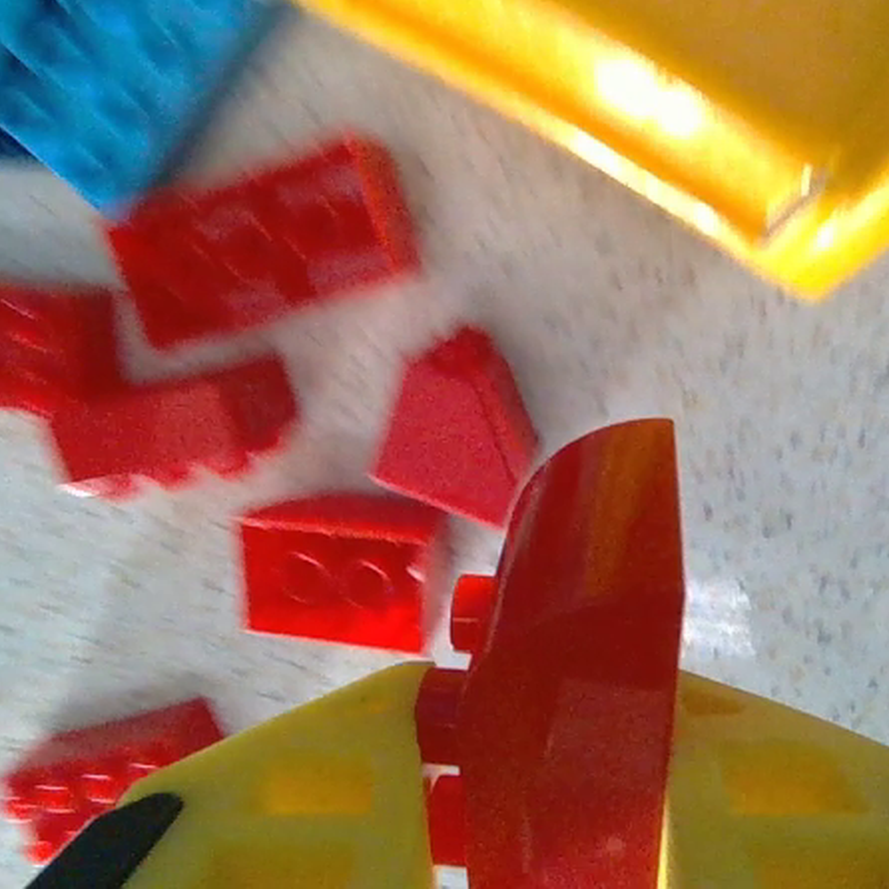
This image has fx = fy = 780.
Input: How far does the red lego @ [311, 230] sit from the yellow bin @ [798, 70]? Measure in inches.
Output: 4.2
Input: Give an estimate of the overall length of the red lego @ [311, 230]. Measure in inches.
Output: 2.6
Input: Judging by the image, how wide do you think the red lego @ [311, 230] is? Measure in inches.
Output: 1.1
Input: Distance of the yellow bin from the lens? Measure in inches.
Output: 6.3
